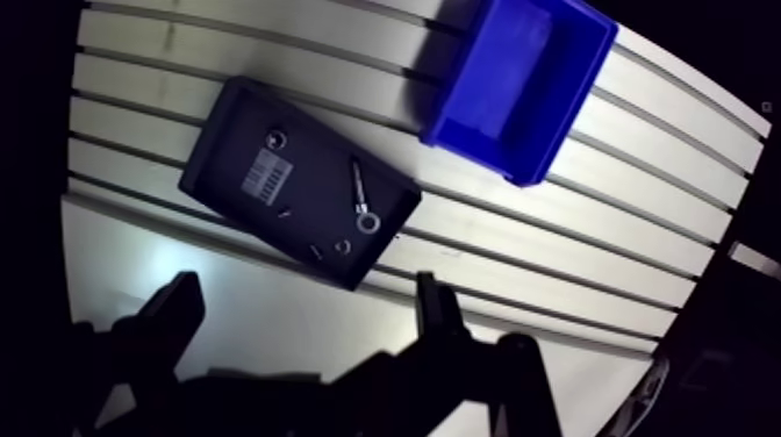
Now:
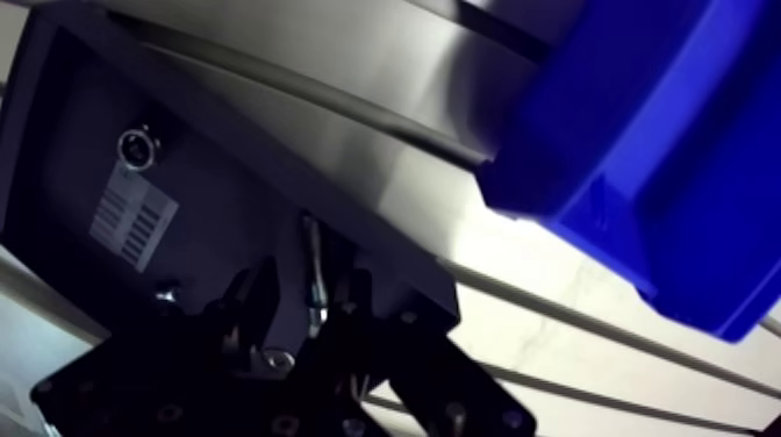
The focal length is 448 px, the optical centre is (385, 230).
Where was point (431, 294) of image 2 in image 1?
[411, 188]
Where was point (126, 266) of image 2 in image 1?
[260, 203]
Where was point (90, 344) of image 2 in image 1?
[230, 258]
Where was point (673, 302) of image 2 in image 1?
[515, 175]
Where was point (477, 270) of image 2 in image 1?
[431, 183]
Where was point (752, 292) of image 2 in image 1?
[542, 159]
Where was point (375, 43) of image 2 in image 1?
[373, 89]
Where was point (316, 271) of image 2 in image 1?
[358, 186]
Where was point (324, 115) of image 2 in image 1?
[356, 120]
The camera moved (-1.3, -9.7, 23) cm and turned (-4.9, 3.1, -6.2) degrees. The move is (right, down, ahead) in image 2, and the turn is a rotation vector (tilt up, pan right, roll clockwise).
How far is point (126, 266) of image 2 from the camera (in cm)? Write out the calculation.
Match in image 1: (260, 203)
Lens distortion: too large to triangulate
Depth ~ 19.5 cm
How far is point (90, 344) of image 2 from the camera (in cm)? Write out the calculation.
Match in image 1: (230, 258)
Lens distortion: too large to triangulate
Depth ~ 21.8 cm
